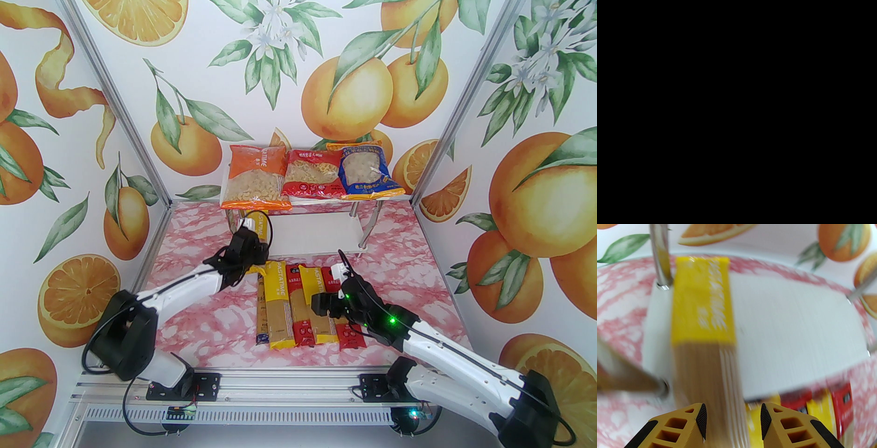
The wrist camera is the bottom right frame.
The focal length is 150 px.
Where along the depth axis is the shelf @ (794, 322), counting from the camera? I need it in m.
Approximately 0.222 m
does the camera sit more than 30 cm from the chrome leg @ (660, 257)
No
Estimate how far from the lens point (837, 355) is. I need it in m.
Approximately 0.216 m
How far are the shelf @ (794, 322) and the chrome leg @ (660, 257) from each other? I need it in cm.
Approximately 21.8 cm
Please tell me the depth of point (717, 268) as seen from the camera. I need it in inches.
Approximately 7.8 in
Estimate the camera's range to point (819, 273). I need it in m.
Approximately 0.449 m
